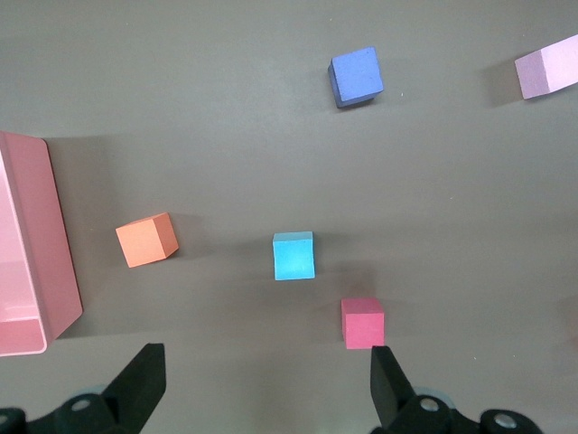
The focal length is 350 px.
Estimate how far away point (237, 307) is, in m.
0.594
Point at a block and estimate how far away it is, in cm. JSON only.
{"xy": [147, 240], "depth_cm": 51.4}
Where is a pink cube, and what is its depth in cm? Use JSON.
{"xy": [362, 314], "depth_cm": 52.5}
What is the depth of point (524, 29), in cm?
50.8
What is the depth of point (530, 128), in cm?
53.2
